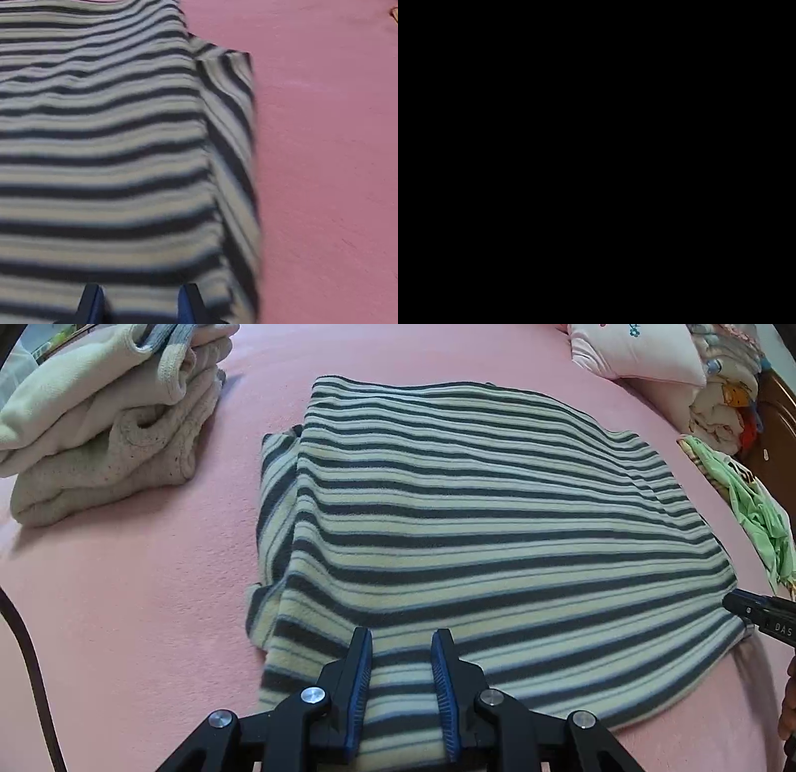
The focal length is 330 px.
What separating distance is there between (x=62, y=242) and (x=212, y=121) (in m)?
0.097

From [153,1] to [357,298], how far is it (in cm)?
24.8

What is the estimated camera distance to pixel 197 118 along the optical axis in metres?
0.168

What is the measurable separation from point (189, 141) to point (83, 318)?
0.317ft

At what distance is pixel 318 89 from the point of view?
0.739 feet

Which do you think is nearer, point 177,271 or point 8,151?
point 177,271

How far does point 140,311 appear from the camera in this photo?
0.109 m

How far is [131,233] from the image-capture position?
12.7cm

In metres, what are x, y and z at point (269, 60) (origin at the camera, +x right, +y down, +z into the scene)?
(0.056, -0.078, 0.239)

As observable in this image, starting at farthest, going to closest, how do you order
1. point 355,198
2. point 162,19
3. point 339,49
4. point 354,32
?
point 354,32
point 339,49
point 162,19
point 355,198

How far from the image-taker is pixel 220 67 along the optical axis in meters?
0.213

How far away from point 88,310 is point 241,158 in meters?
0.094

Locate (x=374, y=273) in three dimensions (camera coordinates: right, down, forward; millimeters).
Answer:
(92, 51, 141)

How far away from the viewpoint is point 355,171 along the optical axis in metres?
0.181

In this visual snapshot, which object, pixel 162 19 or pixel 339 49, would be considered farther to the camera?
pixel 339 49

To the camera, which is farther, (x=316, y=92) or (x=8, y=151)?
(x=316, y=92)

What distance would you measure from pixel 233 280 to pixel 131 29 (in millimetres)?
196

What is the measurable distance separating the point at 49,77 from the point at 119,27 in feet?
0.250

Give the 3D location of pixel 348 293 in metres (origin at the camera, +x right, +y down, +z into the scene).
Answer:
(0.073, 0.058, 0.133)

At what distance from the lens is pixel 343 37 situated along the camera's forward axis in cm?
29.5

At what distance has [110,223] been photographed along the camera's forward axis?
0.130 m

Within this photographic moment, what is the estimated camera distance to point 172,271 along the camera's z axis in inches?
4.65

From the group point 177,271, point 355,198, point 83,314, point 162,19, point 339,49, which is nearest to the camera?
point 83,314
